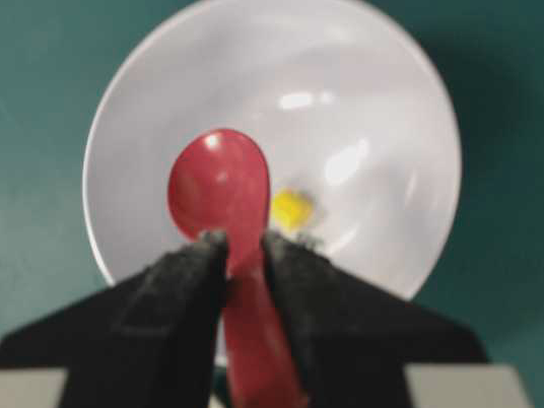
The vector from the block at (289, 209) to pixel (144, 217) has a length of 6.4 cm.
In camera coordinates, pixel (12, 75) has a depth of 37.1 cm.
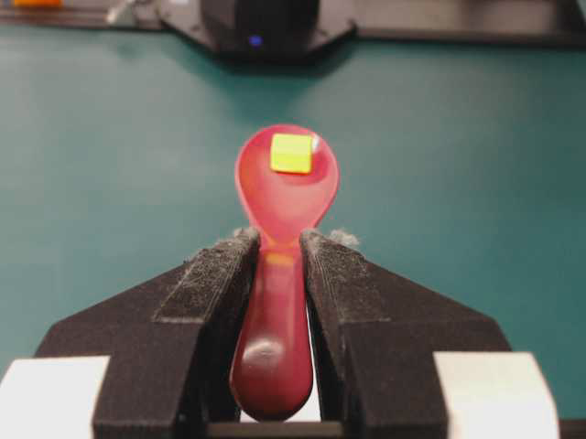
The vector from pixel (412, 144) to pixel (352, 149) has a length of 5.5 cm.
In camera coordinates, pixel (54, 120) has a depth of 51.3 cm.
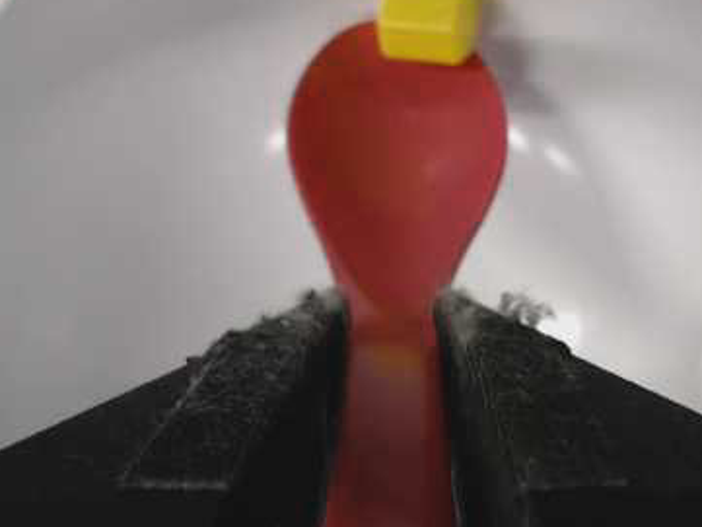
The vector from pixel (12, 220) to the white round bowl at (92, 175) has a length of 1.8 cm.
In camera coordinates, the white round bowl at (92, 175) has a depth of 23.7 cm.
